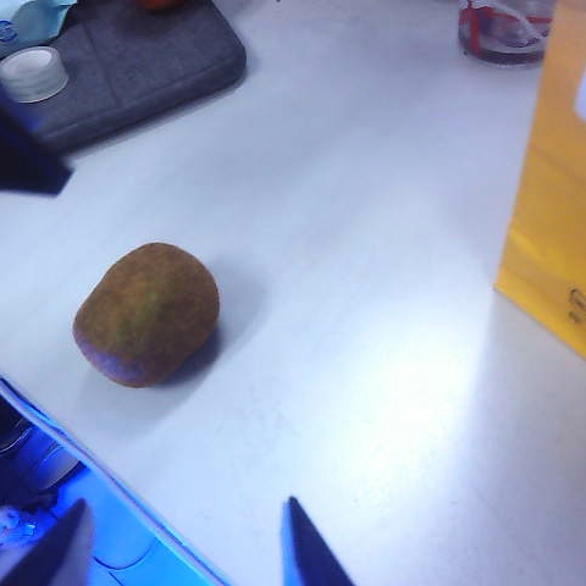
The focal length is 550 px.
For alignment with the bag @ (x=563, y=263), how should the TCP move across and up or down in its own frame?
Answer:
In the gripper frame, pointing the fingers straight at the bag @ (x=563, y=263) calls for a shift of 13.2 centimetres to the right and 2.3 centimetres down.
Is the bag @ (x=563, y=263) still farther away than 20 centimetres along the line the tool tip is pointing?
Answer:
no
